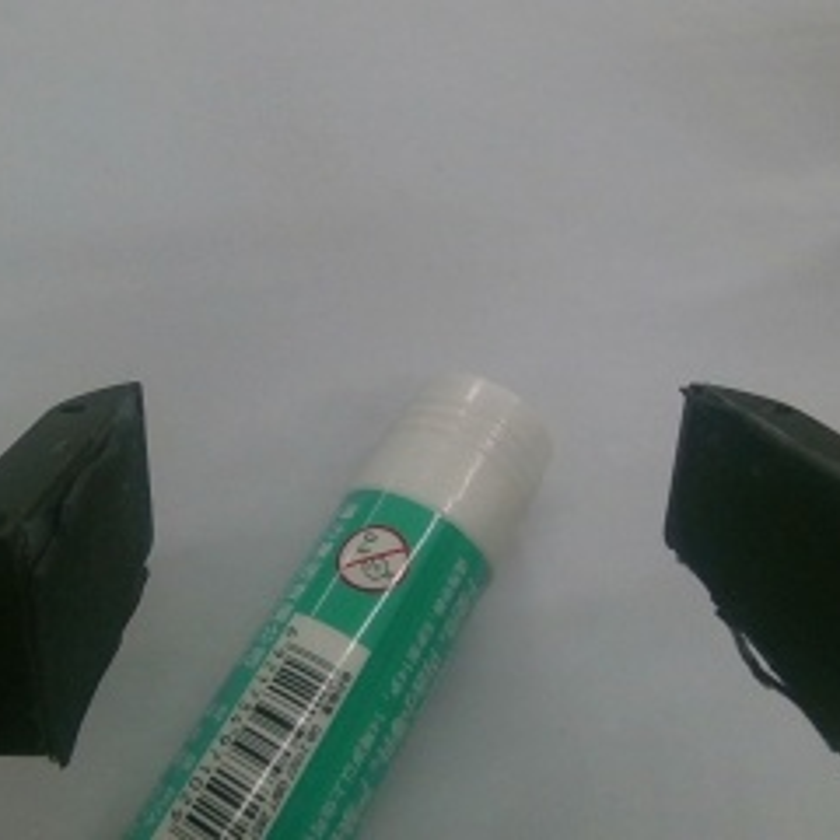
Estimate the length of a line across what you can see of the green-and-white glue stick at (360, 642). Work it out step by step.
Real size ~ 2.3 cm
Edge pixels: (285, 593), (428, 687)
Apparent size = sqrt((428 - 285)**2 + (687 - 593)**2) = 171 px
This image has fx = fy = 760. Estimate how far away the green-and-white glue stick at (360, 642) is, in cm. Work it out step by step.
Depth = focal length * real size / apparent size = 760 * 2.3 / 171 = 10.2 cm
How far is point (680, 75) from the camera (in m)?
0.215
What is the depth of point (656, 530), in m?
0.141
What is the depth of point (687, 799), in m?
0.118
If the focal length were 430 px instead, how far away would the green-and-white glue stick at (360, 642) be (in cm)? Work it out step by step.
Depth = focal length * real size / apparent size = 430 * 2.3 / 171 = 5.8 cm
